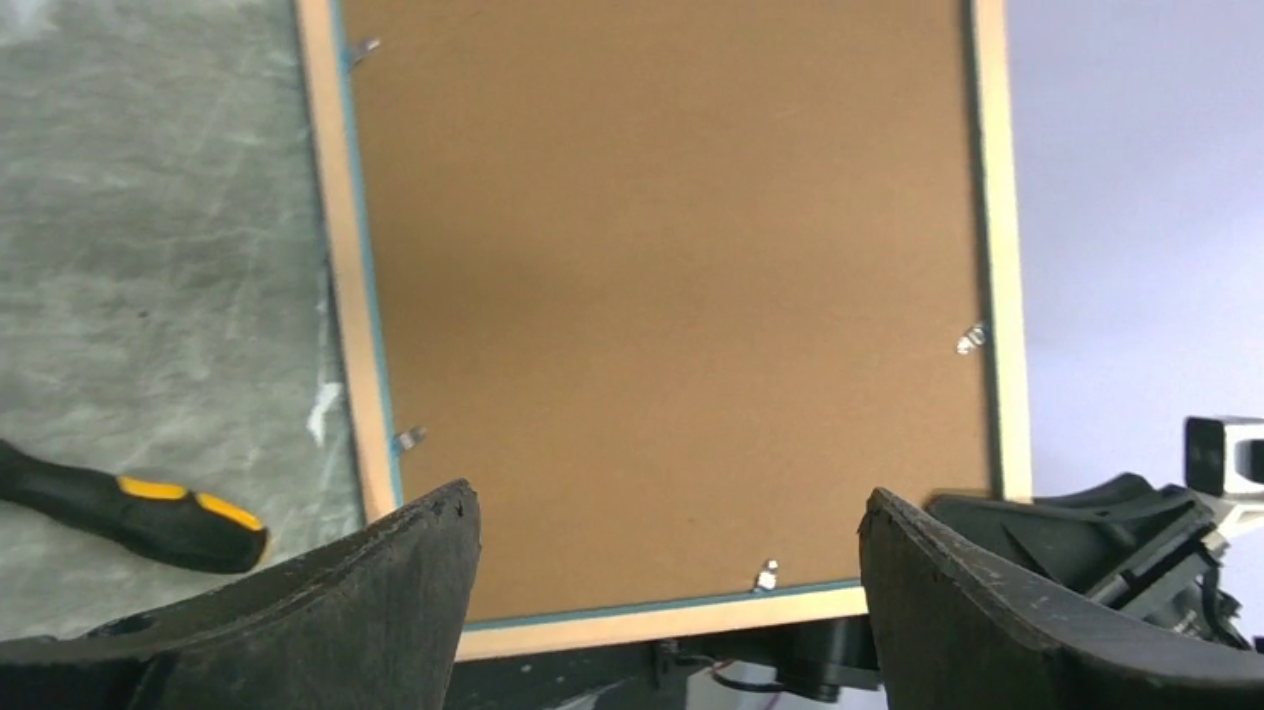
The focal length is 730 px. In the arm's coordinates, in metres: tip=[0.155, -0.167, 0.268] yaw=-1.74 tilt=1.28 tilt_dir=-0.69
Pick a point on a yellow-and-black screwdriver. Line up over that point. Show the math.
Yellow-and-black screwdriver: pixel (180, 526)
Where the gripper would land: (135, 480)
Gap right in the image ≈ 0.013 m
Gap up in the image ≈ -0.017 m
Image right, in the arm's axes = (cos(yaw), sin(yaw)) = (cos(-1.74), sin(-1.74)) = (-0.168, -0.986)
Image up, in the arm's axes = (-sin(yaw), cos(yaw)) = (0.986, -0.168)
Move = gap right · image right + gap up · image up = 0.013 · (-0.168, -0.986) + (-0.017) · (0.986, -0.168) = (-0.019, -0.010) m
New position = tip + move = (0.155, -0.167) + (-0.019, -0.010) = (0.136, -0.177) m
Distance to move = √((-0.019)² + (-0.010)²) = 0.021 m
Lined up before the move (within 0.02 m)? 0.021 ≥ 0.02, so no
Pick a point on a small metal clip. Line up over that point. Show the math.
Small metal clip: pixel (973, 339)
Where the gripper would land: (135, 480)
Gap right in the image ≈ 0.262 m
Gap up in the image ≈ 0.076 m
Image right, in the arm's axes = (cos(yaw), sin(yaw)) = (cos(-1.74), sin(-1.74)) = (-0.168, -0.986)
Image up, in the arm's axes = (-sin(yaw), cos(yaw)) = (0.986, -0.168)
Move = gap right · image right + gap up · image up = 0.262 · (-0.168, -0.986) + 0.076 · (0.986, -0.168) = (0.031, -0.271) m
New position = tip + move = (0.155, -0.167) + (0.031, -0.271) = (0.186, -0.438) m
Distance to move = √(0.031² + (-0.271)²) = 0.273 m
Lined up before the move (within 0.02 m)? 0.273 ≥ 0.02, so no
